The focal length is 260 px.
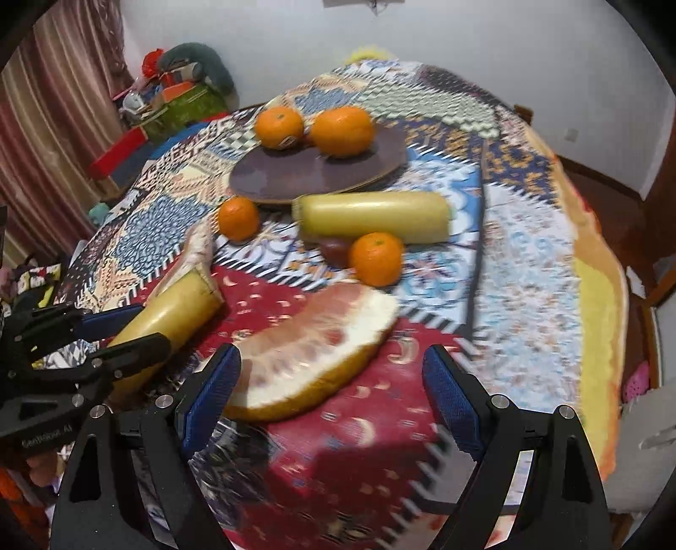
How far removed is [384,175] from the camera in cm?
20.3

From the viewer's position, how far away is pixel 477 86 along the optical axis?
40.8cm

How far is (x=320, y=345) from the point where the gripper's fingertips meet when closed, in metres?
0.01

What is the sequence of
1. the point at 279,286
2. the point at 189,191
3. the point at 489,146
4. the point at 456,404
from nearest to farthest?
the point at 456,404 → the point at 279,286 → the point at 489,146 → the point at 189,191

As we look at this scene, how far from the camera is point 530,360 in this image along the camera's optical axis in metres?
0.12

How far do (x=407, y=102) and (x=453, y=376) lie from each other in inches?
18.48

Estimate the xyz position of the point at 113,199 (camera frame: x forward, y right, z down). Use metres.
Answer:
(0.797, -0.943, -0.352)

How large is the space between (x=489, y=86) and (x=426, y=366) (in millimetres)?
1559

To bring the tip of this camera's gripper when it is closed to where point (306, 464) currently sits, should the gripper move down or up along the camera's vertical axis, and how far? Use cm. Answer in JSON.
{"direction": "down", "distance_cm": 5.0}

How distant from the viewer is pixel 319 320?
0.429 ft

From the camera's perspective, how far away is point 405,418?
0.11 metres

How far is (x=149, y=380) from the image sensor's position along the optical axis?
13.6cm

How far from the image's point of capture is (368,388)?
121mm

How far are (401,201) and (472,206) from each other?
0.252 ft

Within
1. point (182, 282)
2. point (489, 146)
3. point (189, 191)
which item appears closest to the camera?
point (182, 282)

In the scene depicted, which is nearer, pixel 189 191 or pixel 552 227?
pixel 552 227

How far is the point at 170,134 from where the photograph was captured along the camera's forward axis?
1212mm

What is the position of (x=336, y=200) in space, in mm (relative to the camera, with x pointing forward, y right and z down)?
(171, 4, -54)

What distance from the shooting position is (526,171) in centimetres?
22.6

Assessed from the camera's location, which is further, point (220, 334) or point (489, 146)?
point (489, 146)

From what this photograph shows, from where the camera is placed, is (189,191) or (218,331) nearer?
(218,331)

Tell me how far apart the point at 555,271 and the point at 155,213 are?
42.2 cm

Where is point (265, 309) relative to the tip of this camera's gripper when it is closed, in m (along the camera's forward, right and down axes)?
(0.032, -0.042, -0.018)

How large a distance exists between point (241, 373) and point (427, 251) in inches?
5.56

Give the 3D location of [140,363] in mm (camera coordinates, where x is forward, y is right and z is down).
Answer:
(108, -103, 44)

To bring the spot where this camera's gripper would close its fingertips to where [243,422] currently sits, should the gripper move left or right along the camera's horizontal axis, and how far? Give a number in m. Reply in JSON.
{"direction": "left", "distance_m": 0.046}

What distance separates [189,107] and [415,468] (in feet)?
5.87
